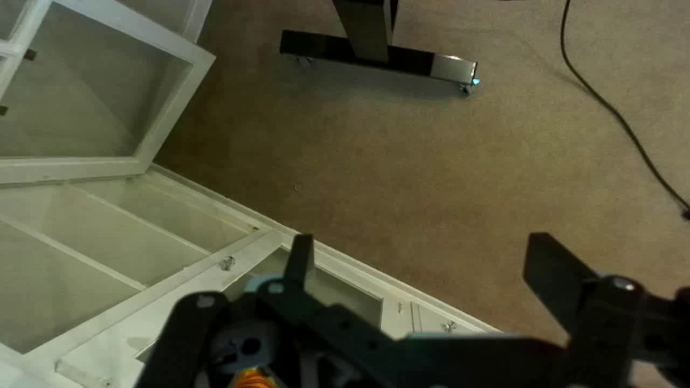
The z-distance from the camera to point (128, 174) is 1.30 m.
The camera is separated from point (453, 87) by 1.28 m.
From the viewpoint of this photo, point (186, 167) is 1.46 m away.
The distance of point (453, 87) from point (148, 143) is about 1.02 m.
Relative to the camera, point (660, 150) sits at a depth of 1.20 m.
In camera coordinates, point (497, 244) has a depth of 1.32 m.
In camera coordinates, point (264, 345) has a depth of 0.11 m.
The distance from the camera to point (148, 143) is 1.32 m.
